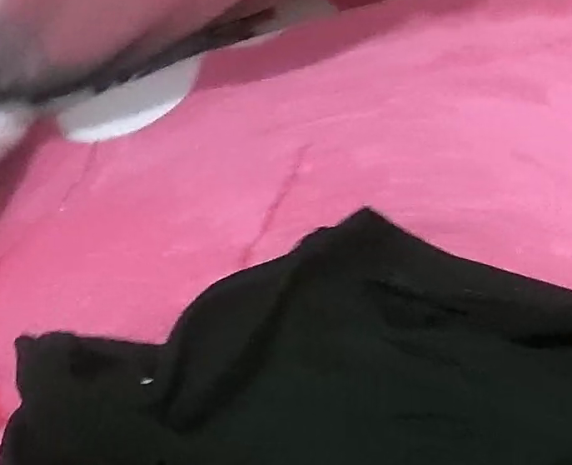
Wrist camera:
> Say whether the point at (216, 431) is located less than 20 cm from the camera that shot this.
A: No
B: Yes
B: Yes
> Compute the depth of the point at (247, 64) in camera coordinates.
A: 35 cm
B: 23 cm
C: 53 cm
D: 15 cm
A: 35 cm
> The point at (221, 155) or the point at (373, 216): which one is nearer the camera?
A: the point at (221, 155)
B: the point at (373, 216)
B: the point at (373, 216)
